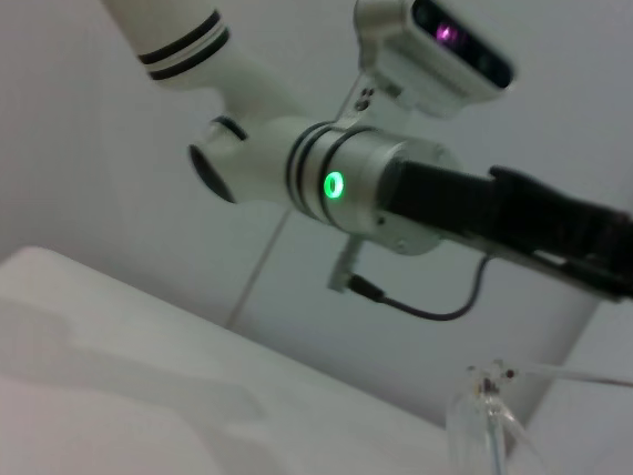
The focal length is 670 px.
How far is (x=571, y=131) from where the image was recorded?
0.698 meters

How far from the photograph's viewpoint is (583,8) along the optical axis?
0.665m

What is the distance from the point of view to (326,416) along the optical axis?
2.163 feet

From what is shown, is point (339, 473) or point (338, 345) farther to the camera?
point (338, 345)

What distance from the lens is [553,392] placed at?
749 millimetres

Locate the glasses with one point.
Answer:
[497, 436]

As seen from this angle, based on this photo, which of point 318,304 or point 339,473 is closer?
point 339,473

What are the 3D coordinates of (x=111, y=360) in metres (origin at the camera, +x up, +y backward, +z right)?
(-0.101, -0.563, -0.169)

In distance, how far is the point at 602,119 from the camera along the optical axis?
698mm

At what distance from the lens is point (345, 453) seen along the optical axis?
1.996 ft

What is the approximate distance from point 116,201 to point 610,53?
52.0cm

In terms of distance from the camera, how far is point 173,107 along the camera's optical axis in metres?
0.662

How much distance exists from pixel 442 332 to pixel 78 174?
16.53 inches

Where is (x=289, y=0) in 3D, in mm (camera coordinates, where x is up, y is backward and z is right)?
(224, -640, -25)

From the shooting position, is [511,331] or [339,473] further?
[511,331]

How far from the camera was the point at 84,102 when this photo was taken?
0.654 meters

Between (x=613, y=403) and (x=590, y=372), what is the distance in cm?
5.1

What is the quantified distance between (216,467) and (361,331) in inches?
11.07
